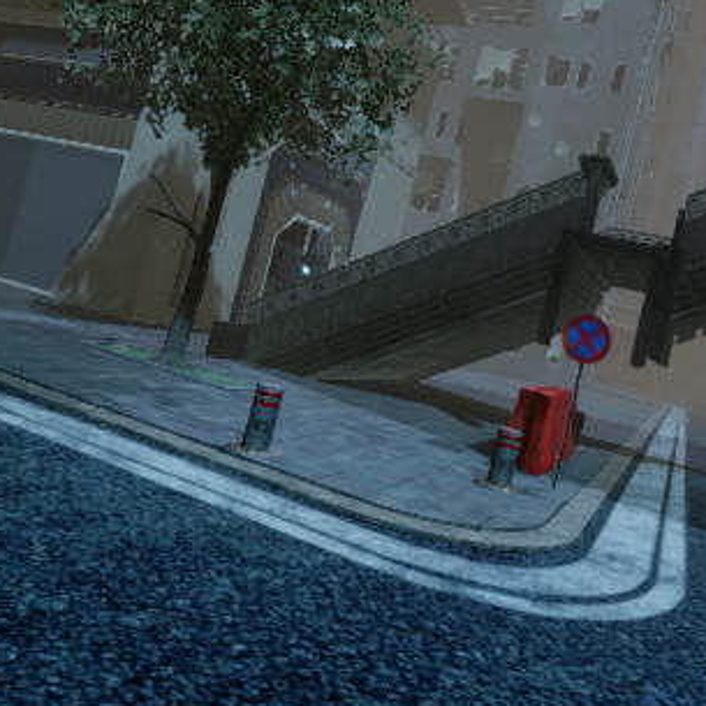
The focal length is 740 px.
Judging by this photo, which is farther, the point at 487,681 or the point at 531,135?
the point at 531,135

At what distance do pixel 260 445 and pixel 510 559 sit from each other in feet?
7.27

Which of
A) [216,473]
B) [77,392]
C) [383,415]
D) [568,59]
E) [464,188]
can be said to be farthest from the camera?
[464,188]

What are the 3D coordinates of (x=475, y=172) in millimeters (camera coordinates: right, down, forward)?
(6461, -9519, 37360)

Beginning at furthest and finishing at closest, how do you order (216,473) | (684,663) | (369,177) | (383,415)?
(369,177) → (383,415) → (216,473) → (684,663)

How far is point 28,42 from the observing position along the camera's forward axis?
16344 millimetres

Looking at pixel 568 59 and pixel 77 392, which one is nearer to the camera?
pixel 77 392

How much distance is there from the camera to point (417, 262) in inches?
458

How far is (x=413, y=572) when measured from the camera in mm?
4497

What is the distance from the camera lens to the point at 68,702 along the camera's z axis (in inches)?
101

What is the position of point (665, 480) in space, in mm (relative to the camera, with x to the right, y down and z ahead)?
(4624, 1814, 10906)

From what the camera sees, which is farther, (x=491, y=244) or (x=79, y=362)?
(x=491, y=244)

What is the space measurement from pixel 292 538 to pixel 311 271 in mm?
16414

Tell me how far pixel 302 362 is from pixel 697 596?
7868mm

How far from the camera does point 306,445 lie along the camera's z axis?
7.09 m

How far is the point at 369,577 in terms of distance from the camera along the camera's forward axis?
14.0 ft

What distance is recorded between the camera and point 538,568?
5.21m

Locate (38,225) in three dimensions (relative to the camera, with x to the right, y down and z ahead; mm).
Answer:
(-6597, -2781, 15862)

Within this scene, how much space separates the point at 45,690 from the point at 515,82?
3361cm

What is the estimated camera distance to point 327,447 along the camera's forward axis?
7205mm

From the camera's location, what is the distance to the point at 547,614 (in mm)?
4332

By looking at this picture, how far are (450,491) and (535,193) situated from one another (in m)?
5.79

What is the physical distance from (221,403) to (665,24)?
36.2 m
